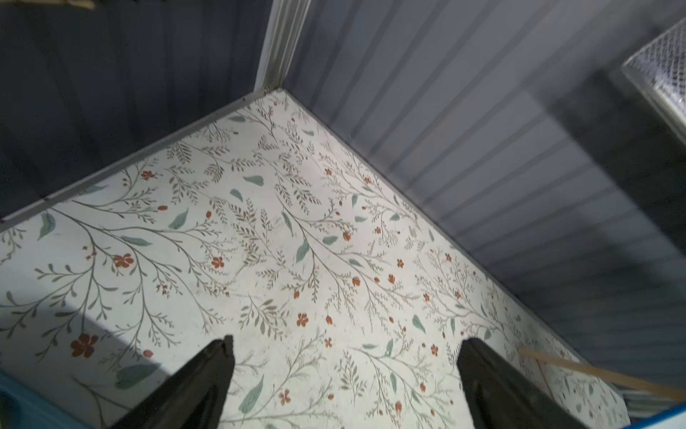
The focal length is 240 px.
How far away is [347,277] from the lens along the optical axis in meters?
0.383

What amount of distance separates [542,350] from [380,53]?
68.4 centimetres

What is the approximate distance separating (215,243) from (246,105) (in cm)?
26.3

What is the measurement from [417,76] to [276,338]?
0.447 m

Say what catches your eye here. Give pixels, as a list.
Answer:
- storage box (11, 405)

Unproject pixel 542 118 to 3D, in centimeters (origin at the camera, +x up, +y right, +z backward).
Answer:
(14.4, 32.0, -38.5)

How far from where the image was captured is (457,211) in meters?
0.551

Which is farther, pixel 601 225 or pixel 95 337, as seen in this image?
pixel 601 225

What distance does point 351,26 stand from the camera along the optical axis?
0.424 m

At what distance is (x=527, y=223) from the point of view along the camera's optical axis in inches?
19.57

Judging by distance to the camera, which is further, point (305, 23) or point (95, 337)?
point (305, 23)

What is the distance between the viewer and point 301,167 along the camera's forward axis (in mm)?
441

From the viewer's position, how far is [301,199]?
1.342ft

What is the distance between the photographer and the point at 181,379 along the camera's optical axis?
0.071m

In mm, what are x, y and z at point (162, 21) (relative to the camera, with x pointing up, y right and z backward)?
(206, -207, -275)

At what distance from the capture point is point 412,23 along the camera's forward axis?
0.385 metres

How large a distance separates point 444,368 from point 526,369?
0.232m

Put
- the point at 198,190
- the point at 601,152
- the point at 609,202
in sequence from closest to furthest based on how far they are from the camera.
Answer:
the point at 198,190, the point at 601,152, the point at 609,202
